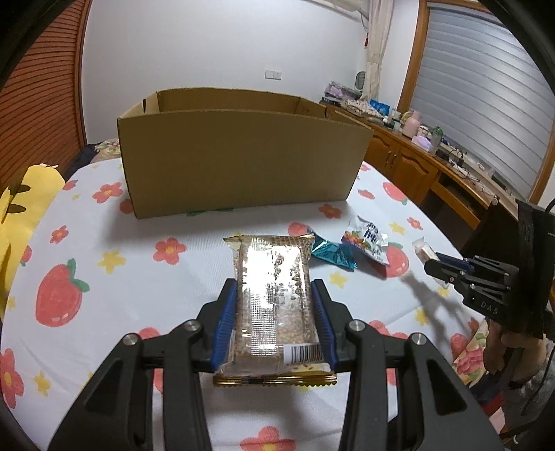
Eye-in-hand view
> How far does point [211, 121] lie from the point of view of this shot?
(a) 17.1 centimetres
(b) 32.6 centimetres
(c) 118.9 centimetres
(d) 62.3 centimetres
a
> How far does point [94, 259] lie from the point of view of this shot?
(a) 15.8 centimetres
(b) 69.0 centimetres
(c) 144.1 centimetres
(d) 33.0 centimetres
a
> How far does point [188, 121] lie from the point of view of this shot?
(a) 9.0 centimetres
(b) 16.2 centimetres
b
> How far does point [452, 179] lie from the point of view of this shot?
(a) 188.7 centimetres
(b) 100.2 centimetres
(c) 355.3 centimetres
b
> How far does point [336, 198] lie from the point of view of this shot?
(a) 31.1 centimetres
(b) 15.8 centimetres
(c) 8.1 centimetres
a
